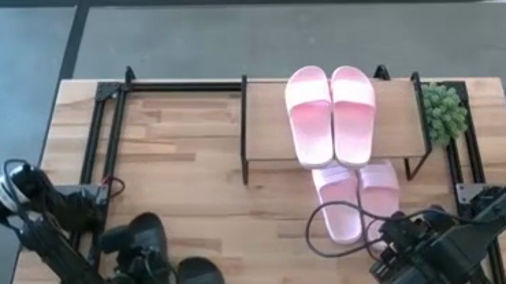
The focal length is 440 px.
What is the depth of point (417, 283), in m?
0.679
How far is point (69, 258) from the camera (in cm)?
65.5
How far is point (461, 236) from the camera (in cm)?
63.8
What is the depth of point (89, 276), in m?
0.674
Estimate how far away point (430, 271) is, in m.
0.675
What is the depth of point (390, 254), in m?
0.829
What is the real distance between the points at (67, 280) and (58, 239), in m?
0.069
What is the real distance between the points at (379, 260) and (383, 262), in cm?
1.0
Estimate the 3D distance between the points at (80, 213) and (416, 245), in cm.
65.8
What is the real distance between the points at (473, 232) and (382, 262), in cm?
20.6
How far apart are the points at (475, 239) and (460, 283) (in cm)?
6.9
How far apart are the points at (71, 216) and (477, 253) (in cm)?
75.1
